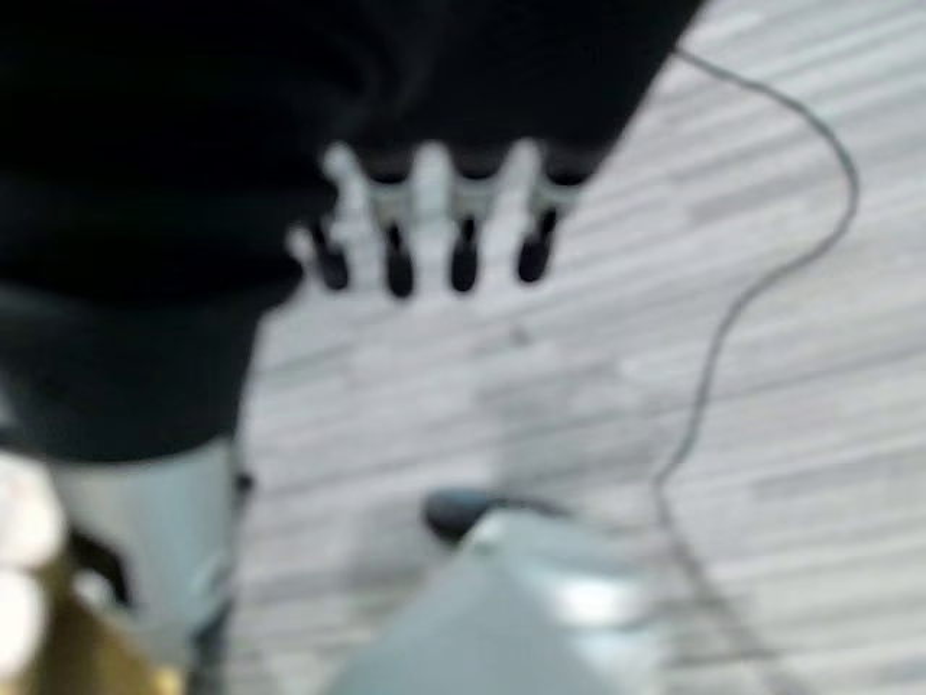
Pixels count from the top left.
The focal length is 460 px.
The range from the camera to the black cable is 0.463 meters.
